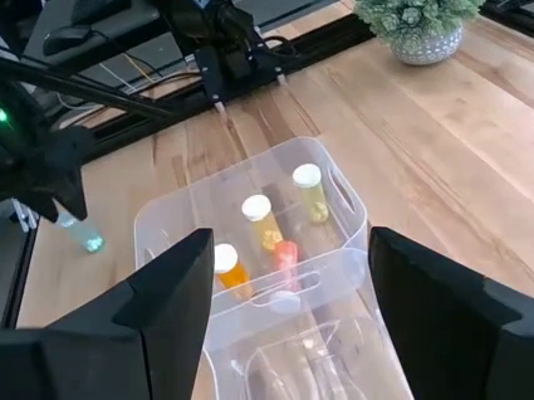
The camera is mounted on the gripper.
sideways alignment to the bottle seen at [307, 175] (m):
0.035 to the right
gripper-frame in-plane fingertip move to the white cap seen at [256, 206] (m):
0.012 to the left, then 0.105 down
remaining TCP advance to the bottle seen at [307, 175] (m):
0.264
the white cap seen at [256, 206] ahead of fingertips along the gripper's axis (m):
0.244
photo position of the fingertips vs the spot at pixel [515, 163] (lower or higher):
lower
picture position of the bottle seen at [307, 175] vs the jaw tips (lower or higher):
higher
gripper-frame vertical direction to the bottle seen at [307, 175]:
down
